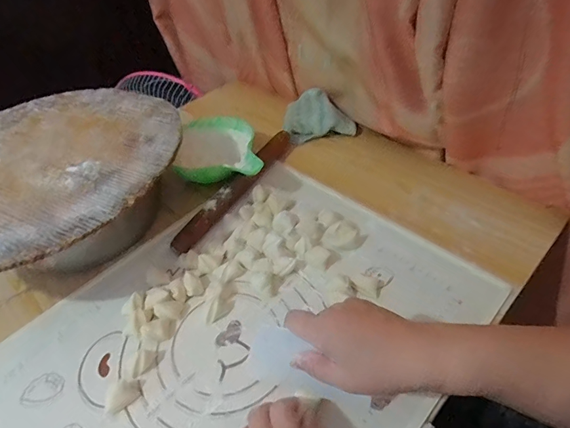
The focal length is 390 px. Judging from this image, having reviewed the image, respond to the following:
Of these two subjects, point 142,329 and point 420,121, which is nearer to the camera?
point 142,329

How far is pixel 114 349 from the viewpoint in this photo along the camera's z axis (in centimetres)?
44.1

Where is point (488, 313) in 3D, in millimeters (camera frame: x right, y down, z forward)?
(221, 108, 425)

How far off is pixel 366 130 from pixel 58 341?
0.551 metres

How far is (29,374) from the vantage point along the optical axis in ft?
1.427

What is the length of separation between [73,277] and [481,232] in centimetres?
54.1

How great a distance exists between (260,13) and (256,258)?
0.464 m

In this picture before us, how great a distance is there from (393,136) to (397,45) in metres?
0.146

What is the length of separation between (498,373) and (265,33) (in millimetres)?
660

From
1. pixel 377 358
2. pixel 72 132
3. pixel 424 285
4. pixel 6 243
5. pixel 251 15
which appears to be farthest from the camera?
pixel 251 15

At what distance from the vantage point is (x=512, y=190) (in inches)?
22.39

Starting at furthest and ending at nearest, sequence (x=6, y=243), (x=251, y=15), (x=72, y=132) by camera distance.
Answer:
(x=251, y=15)
(x=72, y=132)
(x=6, y=243)

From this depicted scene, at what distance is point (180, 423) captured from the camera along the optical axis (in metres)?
0.378

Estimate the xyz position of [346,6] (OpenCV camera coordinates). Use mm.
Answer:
(87, -295, 557)

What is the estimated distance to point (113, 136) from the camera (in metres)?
0.524

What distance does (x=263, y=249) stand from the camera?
515 mm

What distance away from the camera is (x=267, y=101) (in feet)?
2.601

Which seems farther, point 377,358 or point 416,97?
point 416,97

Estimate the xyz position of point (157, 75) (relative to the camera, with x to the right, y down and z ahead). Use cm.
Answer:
(-30.9, -33.5, 94.3)

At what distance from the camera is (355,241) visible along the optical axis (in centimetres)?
51.3

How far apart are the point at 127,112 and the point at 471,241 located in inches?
20.07

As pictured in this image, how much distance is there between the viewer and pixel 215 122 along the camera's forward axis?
0.681 meters

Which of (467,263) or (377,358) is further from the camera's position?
(467,263)
